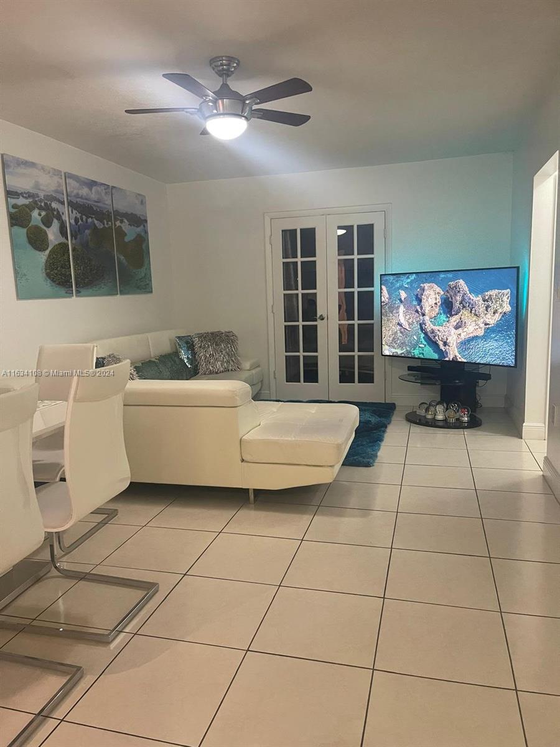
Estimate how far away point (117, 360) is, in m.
4.03
